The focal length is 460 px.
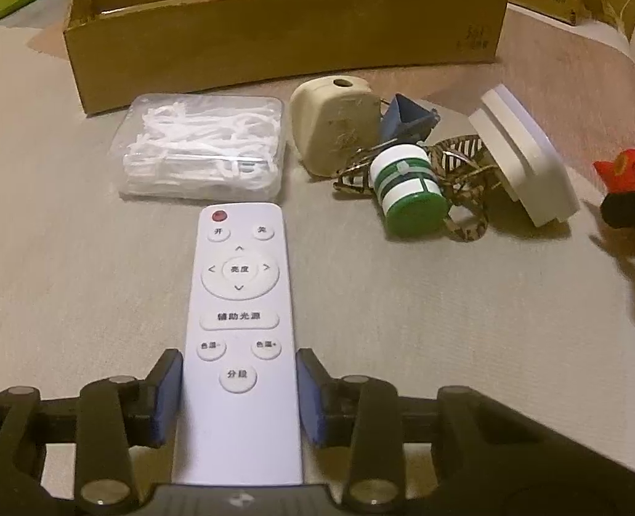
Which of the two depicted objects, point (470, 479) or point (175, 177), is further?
point (175, 177)

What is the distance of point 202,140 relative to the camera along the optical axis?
218 mm

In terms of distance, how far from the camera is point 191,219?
0.22m

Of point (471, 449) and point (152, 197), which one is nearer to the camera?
point (471, 449)

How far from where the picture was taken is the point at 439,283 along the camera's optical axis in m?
0.20

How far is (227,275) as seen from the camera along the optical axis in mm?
171

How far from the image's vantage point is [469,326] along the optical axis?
19.1 cm

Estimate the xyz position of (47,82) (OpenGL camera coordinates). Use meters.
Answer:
(-0.208, 0.141, -0.298)

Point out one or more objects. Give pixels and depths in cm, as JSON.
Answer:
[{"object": "white remote control", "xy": [241, 314], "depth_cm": 15.8}, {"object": "patterned hair clip", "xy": [462, 204], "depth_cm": 22.9}, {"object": "open cardboard box", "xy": [284, 37], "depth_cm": 27.7}, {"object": "green-and-white bottle", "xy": [410, 191], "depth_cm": 20.1}, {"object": "cream plug adapter", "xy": [333, 124], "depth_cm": 21.8}, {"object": "blue clip", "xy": [404, 114], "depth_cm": 22.7}]

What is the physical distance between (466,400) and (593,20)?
68.2cm

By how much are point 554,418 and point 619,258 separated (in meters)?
0.12

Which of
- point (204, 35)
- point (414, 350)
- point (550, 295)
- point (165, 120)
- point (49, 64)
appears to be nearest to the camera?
point (414, 350)

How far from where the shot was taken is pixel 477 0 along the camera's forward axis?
305 millimetres

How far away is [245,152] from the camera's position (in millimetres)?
216

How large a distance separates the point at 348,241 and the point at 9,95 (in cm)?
29.0

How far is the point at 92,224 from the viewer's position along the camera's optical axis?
0.682 feet

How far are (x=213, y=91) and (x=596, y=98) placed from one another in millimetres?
340

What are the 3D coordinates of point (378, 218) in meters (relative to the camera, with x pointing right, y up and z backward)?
(0.030, 0.019, -0.226)
